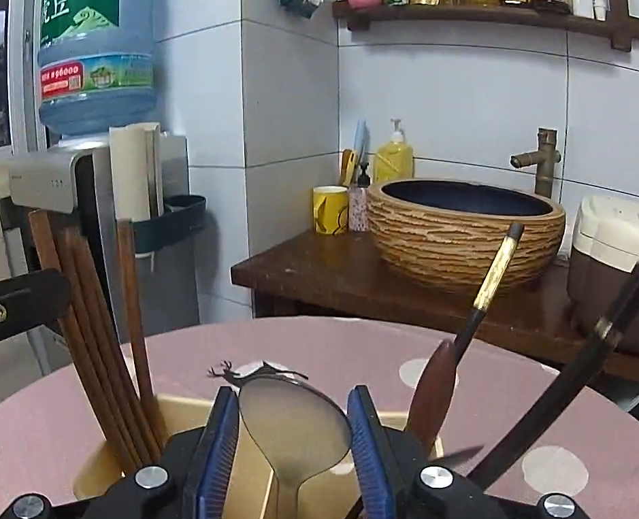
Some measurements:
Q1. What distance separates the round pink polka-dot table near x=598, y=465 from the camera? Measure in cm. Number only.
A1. 29.8

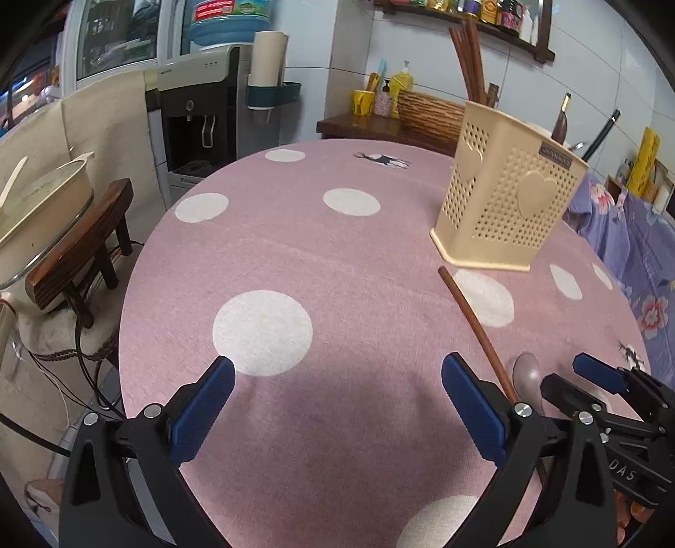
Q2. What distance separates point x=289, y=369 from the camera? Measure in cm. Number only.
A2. 15.0

